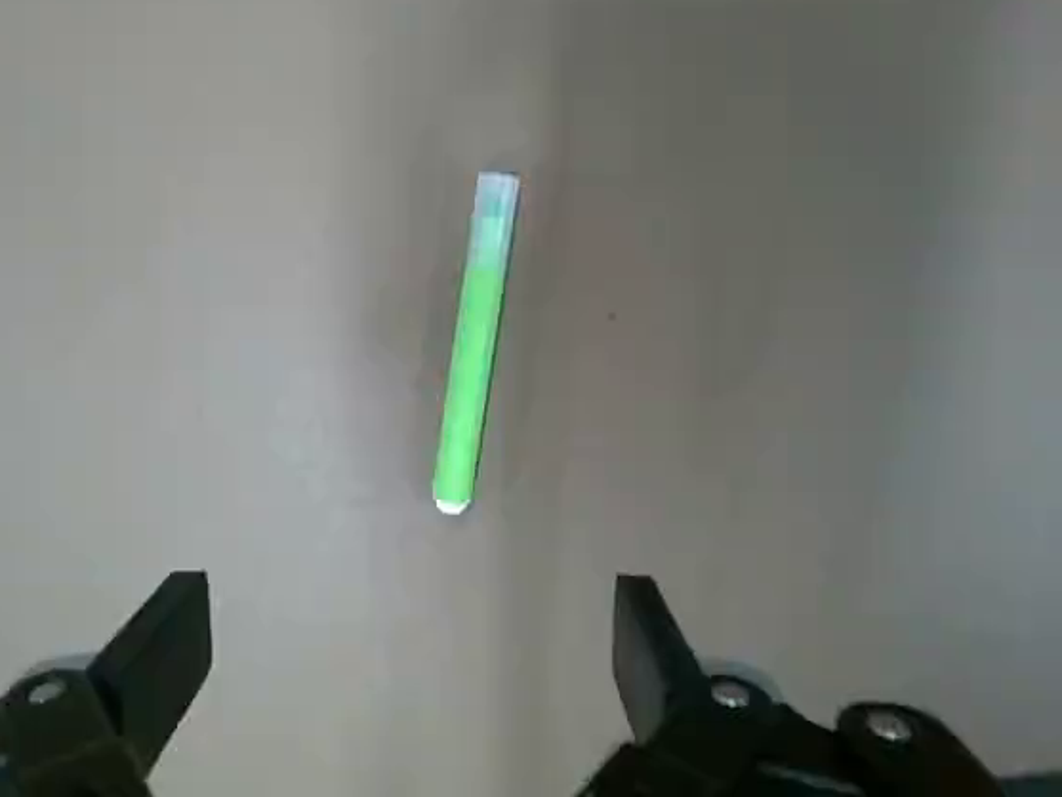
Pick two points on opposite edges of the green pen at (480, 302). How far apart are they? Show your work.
Physical size ~ 13.3 cm
Edge pixels: (448, 514), (501, 173)
Apparent size = sqrt((501 - 448)**2 + (514 - 173)**2) = 345 px
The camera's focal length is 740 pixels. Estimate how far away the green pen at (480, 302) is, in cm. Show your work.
Distance = focal length * physical size / apparent size = 740 * 13.3 / 345 = 28.5 cm
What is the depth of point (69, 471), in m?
0.30
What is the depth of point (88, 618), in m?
0.32
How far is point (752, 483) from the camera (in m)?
0.29
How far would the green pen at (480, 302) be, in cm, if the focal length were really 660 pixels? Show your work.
Distance = focal length * physical size / apparent size = 660 * 13.3 / 345 = 25.4 cm
